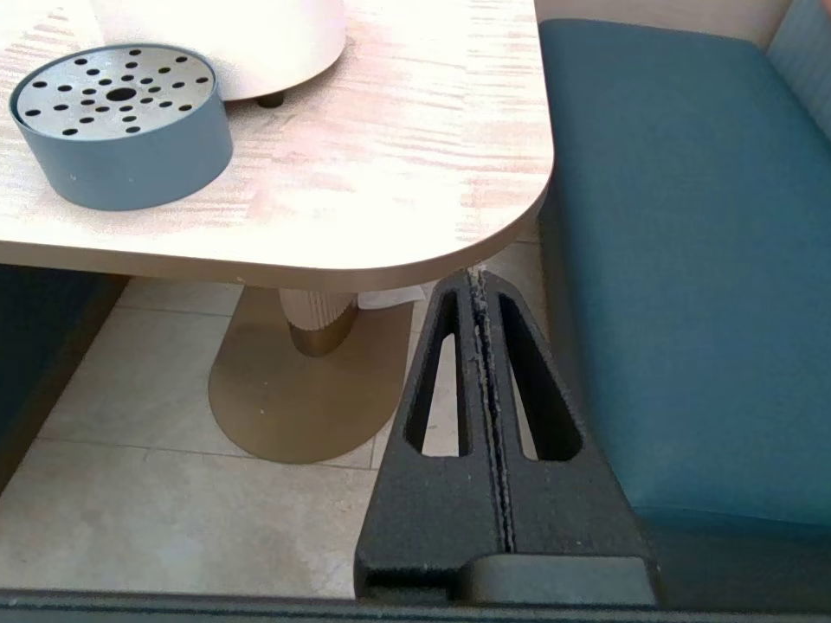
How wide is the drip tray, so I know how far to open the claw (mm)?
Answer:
approx. 113 millimetres
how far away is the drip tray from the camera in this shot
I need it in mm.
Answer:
approx. 322 millimetres
